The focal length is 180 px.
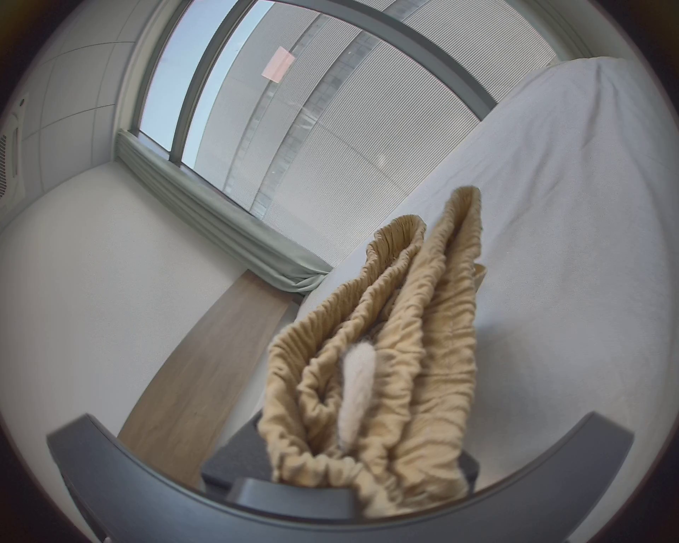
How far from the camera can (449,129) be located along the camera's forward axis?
0.709 metres

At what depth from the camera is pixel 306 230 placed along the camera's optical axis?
47.01 inches

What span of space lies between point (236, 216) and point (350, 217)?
2.386 feet

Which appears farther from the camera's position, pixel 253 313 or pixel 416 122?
pixel 253 313

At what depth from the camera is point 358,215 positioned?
1073mm

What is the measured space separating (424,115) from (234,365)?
161.0 centimetres

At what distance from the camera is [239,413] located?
0.684m

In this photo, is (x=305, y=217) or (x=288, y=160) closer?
(x=288, y=160)

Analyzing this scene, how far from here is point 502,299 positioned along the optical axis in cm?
18.0

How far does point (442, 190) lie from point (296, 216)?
2.909 ft

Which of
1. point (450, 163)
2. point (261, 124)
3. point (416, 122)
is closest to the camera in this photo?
point (450, 163)

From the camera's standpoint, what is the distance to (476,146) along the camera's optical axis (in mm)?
463

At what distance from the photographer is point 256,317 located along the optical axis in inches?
41.35

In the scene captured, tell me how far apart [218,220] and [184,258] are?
35.8 cm

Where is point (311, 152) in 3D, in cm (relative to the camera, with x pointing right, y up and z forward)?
(-15.8, 67.9, 92.8)

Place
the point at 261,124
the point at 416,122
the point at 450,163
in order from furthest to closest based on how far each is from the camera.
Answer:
the point at 261,124
the point at 416,122
the point at 450,163

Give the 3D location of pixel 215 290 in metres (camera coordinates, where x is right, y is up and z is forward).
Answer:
(-0.788, -0.114, 1.039)

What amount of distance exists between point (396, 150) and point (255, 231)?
958 millimetres

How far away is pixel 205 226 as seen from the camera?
1.073 meters

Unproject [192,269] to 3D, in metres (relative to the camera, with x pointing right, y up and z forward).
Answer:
(-0.964, 0.017, 1.018)

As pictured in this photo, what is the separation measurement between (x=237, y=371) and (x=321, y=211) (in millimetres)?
1019

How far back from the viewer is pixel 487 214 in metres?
0.280
